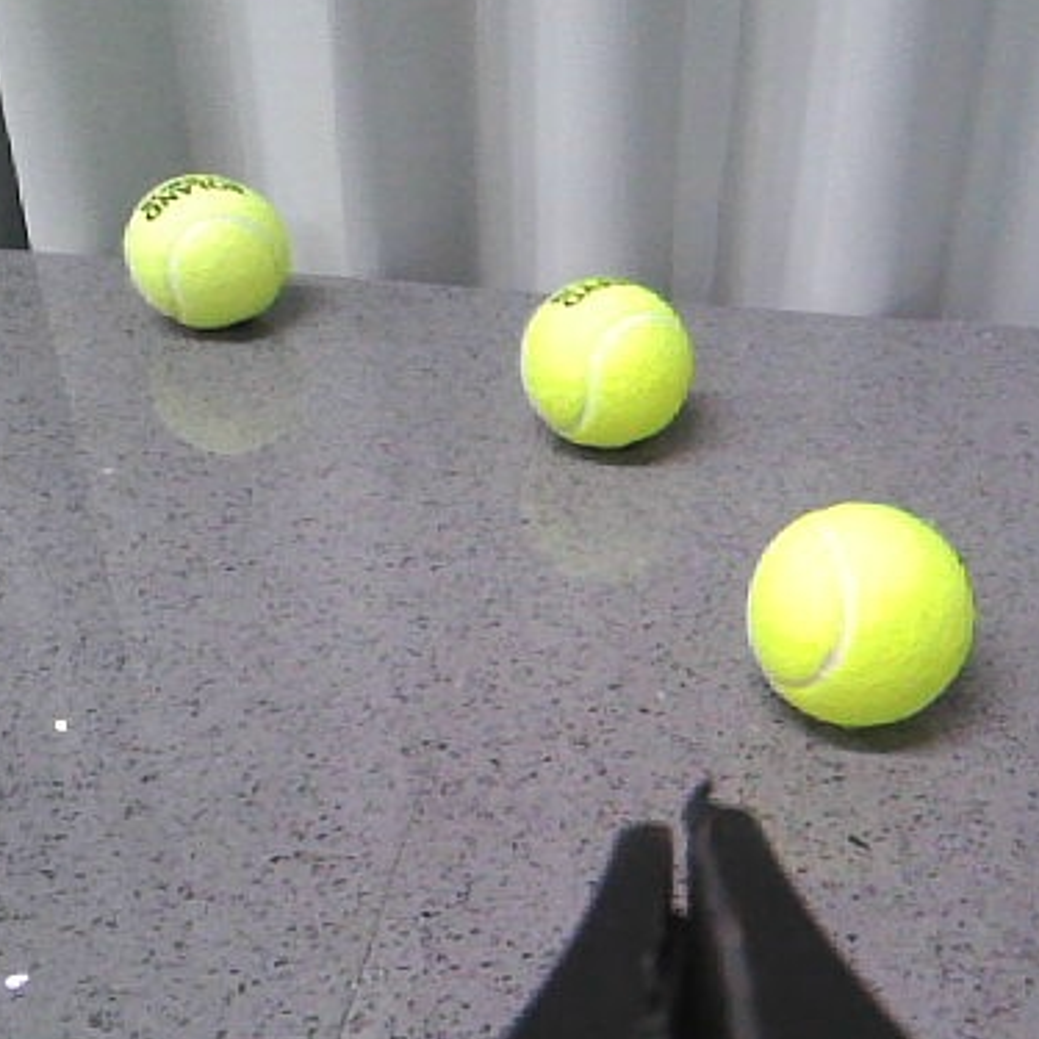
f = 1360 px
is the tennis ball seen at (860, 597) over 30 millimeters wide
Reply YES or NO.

YES

